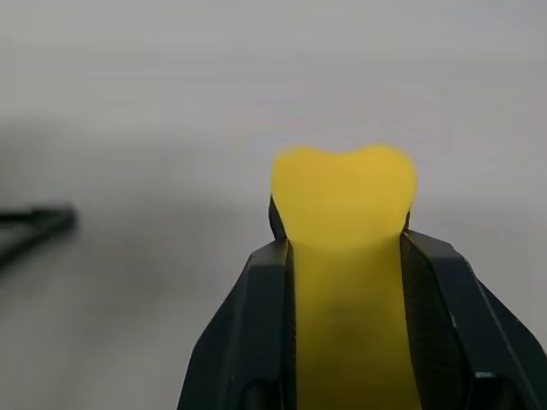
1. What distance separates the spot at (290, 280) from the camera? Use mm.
About 81 millimeters.
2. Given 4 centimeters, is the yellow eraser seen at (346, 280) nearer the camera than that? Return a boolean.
false
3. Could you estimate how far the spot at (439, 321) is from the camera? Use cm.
It's roughly 7 centimeters from the lens.
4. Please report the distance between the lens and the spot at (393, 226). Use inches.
Its depth is about 4 inches.
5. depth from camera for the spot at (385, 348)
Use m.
Approximately 0.09 meters.
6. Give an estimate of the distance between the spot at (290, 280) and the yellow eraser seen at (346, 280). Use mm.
Just about 15 millimeters.
